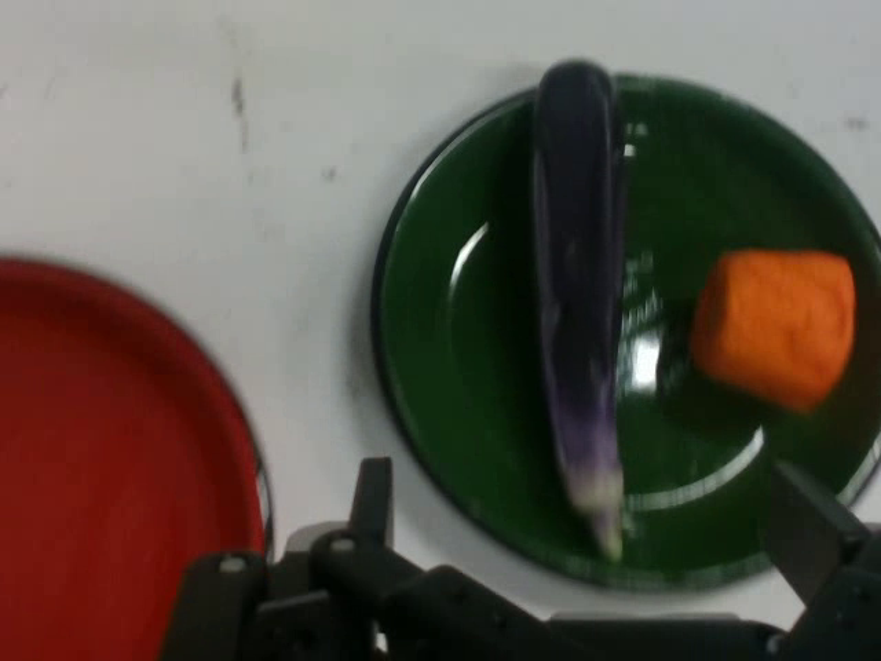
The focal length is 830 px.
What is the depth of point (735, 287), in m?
0.336
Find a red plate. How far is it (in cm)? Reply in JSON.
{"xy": [110, 455], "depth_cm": 34.8}
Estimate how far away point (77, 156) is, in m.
0.385
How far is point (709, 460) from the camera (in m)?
0.365
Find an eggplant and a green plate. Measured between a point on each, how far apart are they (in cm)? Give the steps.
Eggplant: at (578, 276), depth ≈ 33.6 cm
Green plate: at (454, 344), depth ≈ 36.7 cm
Offset in the image plane ≈ 5.7 cm
Depth offset = 36.7 − 33.6 = 3.1 cm
Distance = √(offset in the image plane² + depth offset²) = √(5.7² + 3.1²) = 6.5 cm
